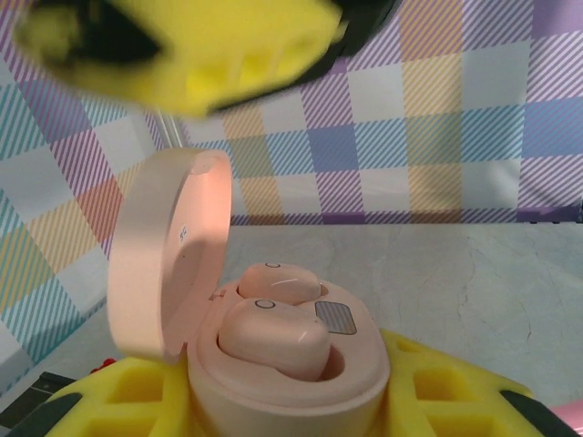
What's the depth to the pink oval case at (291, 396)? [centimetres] 5.2 centimetres.
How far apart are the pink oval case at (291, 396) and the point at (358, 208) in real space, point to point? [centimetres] 68.0 centimetres.
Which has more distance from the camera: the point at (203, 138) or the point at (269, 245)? The point at (203, 138).
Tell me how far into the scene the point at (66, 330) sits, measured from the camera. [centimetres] 54.6 centimetres.
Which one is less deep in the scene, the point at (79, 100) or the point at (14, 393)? The point at (14, 393).
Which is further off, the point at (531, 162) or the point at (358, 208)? The point at (358, 208).
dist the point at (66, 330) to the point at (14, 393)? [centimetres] 10.6 centimetres.
